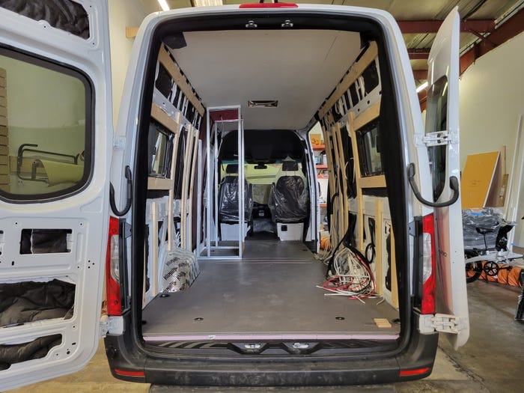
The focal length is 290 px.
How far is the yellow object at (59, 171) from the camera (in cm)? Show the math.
Edges: (41, 163), (83, 167)
True span ≈ 20.6 cm
Span in pixels = sqrt((83 - 41)^2 + (167 - 163)^2) = 42 px
Distance = focal length * true span / span in pixels = 290 * 20.6 / 42 = 142.2 cm
